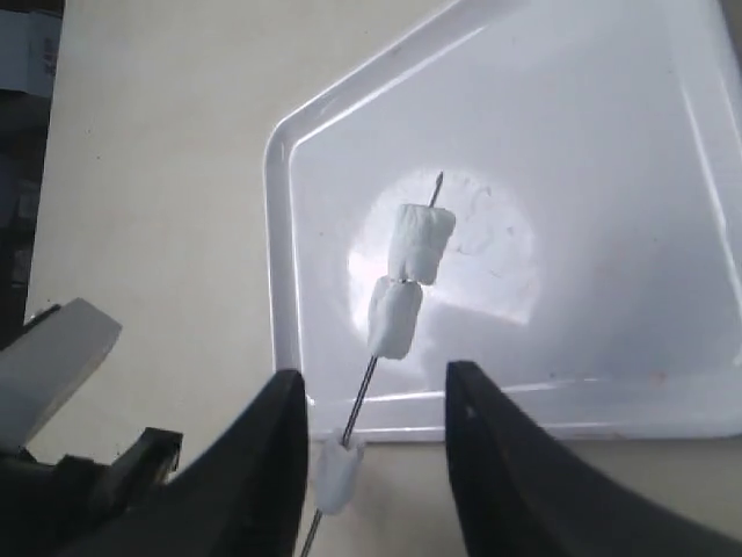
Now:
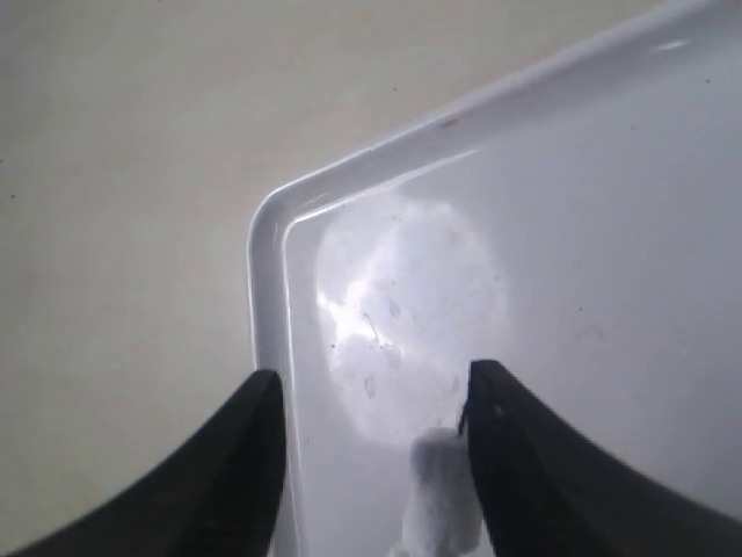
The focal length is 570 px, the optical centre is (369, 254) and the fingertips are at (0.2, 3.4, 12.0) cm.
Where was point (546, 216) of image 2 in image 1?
[464, 110]
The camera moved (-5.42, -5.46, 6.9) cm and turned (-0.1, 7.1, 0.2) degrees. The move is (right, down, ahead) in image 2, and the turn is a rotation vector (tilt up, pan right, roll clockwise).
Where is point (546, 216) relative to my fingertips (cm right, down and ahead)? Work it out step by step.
Same point in image 1: (464, 110)
Lens distortion: small
With the camera's turn undone = (464, 110) rotated by (0.1, -7.1, -0.2) degrees = (392, 111)
Disparity in x = 392 - 546 = -154 px
Pixels from centre = 392 - 369 = 23 px
Depth = (focal length · move right - pixels from centre · move ahead) / disparity = (570 · (-5.42) - 23 · 6.9) / (-154) = (-3089.4 - 158.7) / (-154) = -3248.1 / (-154) = 21.1 cm
Right of the camera = (x - centre x) · depth / focal length = (546 - 369) · 21.1 / 570 = 6.6 cm
Down from the camera = (y - centre y) · depth / focal length = (216 - 254) · 21.1 / 570 = -1.4 cm
From the fingertips = (right, down, depth) - fingertips = (6.6, -1.4, 21.1) - (0.2, 3.4, 12.0) = (6.4, -4.8, 9.1) cm
Between the fingers? no
